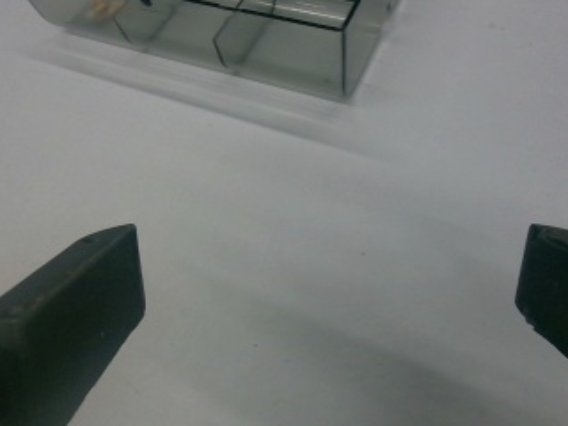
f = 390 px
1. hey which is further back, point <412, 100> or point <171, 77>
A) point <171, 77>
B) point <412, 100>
A
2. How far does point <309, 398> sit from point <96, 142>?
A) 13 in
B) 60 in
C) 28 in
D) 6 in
D
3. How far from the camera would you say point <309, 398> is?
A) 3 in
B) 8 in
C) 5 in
C
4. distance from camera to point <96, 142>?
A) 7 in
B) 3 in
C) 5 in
A
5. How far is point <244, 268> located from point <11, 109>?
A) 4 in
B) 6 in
B
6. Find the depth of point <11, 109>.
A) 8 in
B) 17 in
A
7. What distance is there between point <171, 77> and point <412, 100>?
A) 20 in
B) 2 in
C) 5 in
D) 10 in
C
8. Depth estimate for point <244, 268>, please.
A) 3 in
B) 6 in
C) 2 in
B
